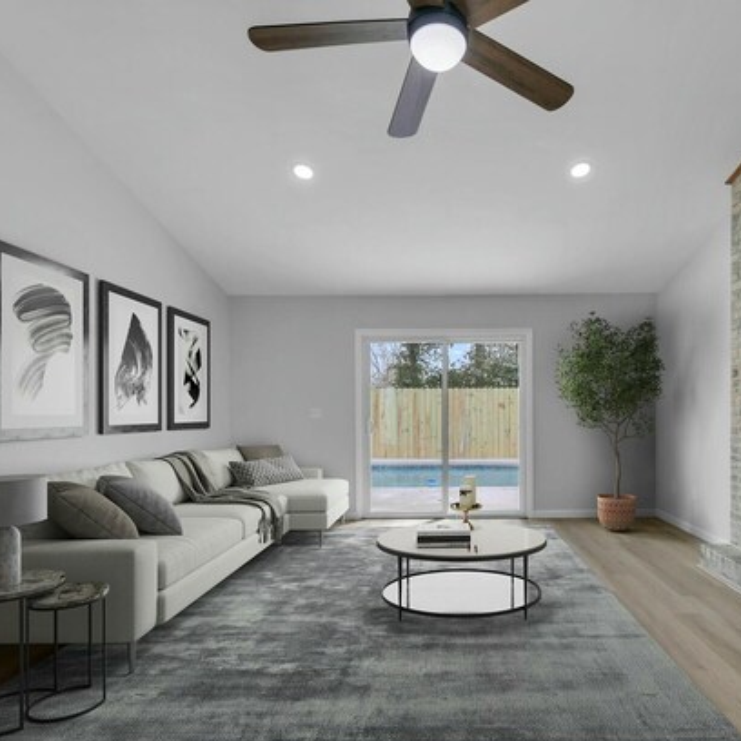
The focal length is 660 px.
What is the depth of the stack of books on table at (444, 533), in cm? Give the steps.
Edges: (416, 533), (472, 533)
Physical size: about 32.3 cm
Apparent size = 472 - 416 = 56 px
Depth = focal length * physical size / apparent size = 660 * 32.3 / 56 = 380.7 cm
